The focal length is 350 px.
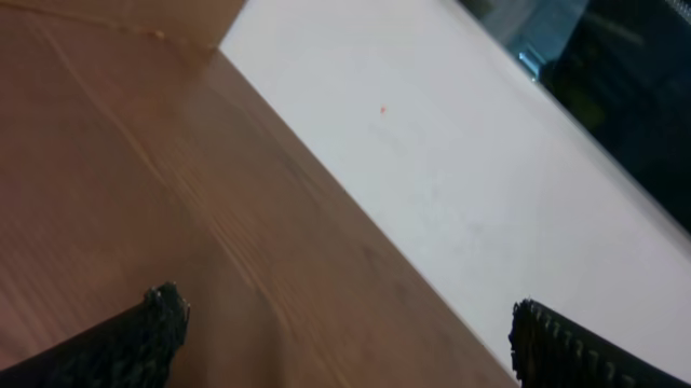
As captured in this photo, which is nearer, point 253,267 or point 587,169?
point 253,267

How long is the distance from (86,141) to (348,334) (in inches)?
14.61

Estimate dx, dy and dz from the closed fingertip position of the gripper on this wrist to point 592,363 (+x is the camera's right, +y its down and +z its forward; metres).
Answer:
(0.048, -0.001, -0.028)

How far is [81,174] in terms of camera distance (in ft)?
1.11

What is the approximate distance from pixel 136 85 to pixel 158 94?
0.094ft

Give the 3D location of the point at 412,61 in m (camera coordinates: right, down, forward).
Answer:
(0.112, -0.228, 0.604)

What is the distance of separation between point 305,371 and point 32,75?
42.9 cm

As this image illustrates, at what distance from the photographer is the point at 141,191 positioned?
14.72 inches

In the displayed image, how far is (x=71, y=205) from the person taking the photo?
0.31m

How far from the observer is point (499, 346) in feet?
2.21

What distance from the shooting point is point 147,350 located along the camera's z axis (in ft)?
0.28

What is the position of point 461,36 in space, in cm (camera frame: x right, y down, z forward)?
(18.5, -25.9, 57.0)

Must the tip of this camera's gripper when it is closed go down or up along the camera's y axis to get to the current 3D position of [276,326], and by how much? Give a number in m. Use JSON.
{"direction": "down", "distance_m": 0.110}

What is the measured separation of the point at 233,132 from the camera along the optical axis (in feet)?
1.85

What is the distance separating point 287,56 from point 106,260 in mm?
511

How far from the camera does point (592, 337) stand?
0.07 meters

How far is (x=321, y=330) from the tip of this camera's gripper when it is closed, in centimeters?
35.0

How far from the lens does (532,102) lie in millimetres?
558

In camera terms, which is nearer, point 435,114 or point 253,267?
point 253,267

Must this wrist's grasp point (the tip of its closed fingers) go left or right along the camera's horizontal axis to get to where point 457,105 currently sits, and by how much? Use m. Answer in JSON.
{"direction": "right", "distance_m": 0.186}

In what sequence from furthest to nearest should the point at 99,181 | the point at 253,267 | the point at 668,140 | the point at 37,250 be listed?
the point at 668,140
the point at 253,267
the point at 99,181
the point at 37,250

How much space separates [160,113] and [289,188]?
0.21 meters

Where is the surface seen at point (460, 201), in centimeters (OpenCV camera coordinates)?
(20.2, 1.2, 63.2)

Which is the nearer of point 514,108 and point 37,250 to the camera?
point 37,250

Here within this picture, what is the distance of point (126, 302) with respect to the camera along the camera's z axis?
292 millimetres

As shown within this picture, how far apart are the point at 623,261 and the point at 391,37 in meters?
0.54

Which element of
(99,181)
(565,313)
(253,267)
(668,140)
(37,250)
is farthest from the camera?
(565,313)
